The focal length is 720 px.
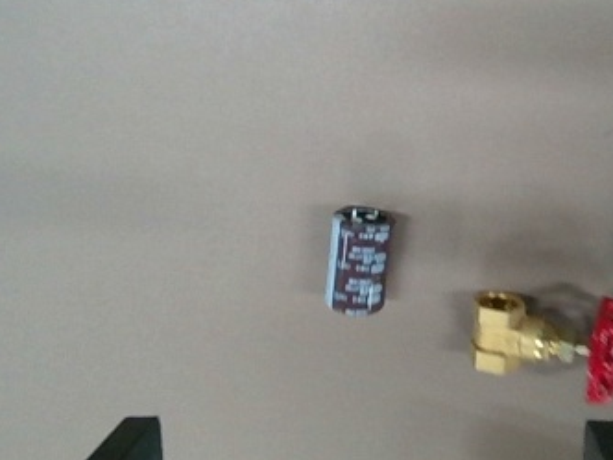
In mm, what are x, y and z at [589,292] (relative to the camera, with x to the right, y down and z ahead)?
(143, 32, 348)

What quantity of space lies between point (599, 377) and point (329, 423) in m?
0.155

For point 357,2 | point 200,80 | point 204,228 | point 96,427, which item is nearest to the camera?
point 357,2

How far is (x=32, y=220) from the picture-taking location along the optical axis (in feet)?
1.322

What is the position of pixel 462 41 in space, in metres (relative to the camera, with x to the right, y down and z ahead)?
(0.073, -0.088, 0.324)

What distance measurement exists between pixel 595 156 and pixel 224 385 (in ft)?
0.767

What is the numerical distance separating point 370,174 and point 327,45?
6.6cm

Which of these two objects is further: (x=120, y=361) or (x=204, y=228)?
(x=120, y=361)

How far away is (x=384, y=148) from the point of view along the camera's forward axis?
348 millimetres

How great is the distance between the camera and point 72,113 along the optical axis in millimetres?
378

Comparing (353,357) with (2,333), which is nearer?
(353,357)

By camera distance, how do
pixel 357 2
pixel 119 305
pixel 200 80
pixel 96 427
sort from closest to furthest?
pixel 357 2
pixel 200 80
pixel 119 305
pixel 96 427

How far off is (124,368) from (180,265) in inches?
2.87

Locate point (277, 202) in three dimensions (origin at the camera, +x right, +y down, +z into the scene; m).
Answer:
(-0.013, -0.014, 0.370)

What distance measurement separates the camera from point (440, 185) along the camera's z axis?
0.348 meters

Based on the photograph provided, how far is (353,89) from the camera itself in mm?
342

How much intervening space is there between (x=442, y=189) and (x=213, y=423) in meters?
0.188

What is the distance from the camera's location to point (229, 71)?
1.159 ft

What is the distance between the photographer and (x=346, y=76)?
34.1 cm

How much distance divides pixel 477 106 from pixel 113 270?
0.211 metres

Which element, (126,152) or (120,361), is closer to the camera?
(126,152)

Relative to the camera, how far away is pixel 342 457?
0.410 m

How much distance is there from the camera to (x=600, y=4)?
30.4 cm
